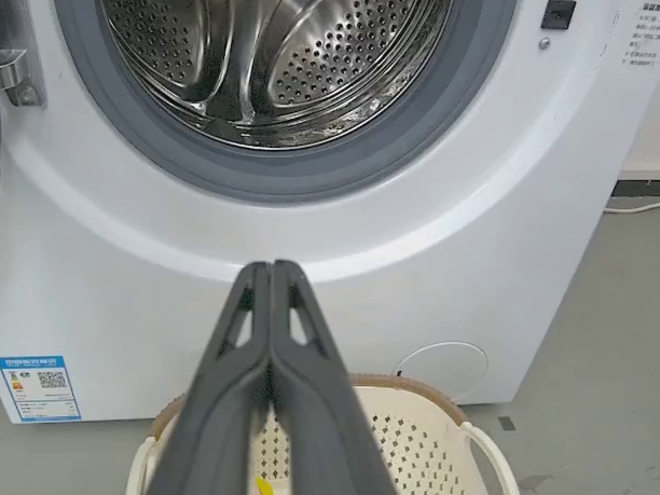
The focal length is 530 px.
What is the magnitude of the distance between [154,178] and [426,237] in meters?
0.256

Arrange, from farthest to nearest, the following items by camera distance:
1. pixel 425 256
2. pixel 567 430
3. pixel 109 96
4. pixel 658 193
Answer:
pixel 658 193, pixel 567 430, pixel 425 256, pixel 109 96

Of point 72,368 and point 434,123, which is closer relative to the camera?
point 434,123

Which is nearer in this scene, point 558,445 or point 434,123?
point 434,123

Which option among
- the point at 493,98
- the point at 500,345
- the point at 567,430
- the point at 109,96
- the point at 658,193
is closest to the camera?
the point at 109,96

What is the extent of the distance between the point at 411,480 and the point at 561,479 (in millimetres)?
197

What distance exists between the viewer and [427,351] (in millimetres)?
597

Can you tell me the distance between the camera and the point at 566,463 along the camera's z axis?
656mm

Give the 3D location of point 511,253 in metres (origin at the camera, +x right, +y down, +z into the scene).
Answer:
(0.175, 0.007, 0.530)

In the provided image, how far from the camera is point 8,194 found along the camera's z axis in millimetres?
411

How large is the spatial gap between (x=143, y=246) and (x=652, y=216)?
3.598 feet

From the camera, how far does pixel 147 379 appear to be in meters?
0.560

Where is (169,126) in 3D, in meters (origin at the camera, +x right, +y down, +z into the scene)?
(-0.137, -0.102, 0.437)

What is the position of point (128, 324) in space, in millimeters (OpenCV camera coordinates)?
(-202, 78, 510)

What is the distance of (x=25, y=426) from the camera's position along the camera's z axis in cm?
61.0

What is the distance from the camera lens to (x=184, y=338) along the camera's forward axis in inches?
20.92

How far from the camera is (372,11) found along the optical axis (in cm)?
71.9

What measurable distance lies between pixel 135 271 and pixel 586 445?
586mm

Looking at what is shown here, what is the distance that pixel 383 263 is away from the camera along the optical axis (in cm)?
51.4

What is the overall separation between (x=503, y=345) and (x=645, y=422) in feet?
0.888

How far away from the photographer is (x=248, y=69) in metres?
0.761

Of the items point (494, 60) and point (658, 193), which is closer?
point (494, 60)

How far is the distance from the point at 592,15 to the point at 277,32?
442 millimetres
